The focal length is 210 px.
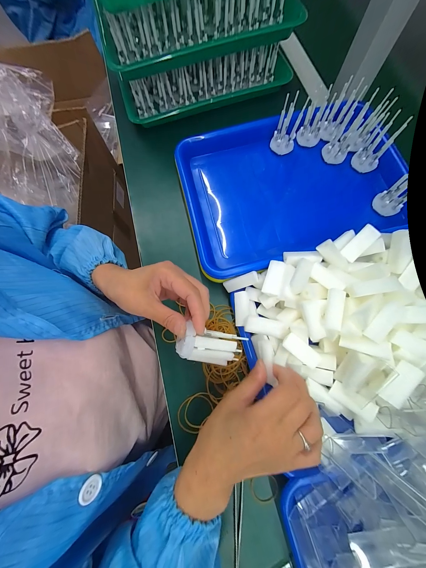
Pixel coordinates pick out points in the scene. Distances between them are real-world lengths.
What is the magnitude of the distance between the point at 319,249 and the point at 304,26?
200.7 cm

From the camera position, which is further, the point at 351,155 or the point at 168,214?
the point at 168,214

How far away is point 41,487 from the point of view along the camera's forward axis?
0.509 feet

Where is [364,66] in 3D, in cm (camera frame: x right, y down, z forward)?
(23.2, -33.1, 31.7)

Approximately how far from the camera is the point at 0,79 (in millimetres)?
426

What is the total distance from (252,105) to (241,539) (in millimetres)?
703

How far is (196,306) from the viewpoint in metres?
0.205

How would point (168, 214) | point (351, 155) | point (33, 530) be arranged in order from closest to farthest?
point (33, 530)
point (351, 155)
point (168, 214)

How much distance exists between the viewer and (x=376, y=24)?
27.8 centimetres

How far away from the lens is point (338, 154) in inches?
13.09

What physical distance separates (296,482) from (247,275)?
241 mm

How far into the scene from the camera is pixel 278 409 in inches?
7.35

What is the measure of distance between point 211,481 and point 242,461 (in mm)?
36

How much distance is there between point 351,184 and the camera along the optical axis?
35.8cm

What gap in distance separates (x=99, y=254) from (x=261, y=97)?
1.477ft

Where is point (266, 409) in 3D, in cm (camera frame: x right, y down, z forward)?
(4.8, 11.3, 18.6)

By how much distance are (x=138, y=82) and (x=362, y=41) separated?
36.4 cm

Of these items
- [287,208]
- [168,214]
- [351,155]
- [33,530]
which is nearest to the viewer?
[33,530]

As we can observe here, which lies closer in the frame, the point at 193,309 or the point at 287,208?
the point at 193,309

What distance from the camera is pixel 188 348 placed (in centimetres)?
21.0

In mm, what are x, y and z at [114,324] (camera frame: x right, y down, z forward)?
(-121, 50, 256)

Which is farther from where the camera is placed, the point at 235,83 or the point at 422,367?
the point at 235,83

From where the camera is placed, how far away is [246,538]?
24.1cm
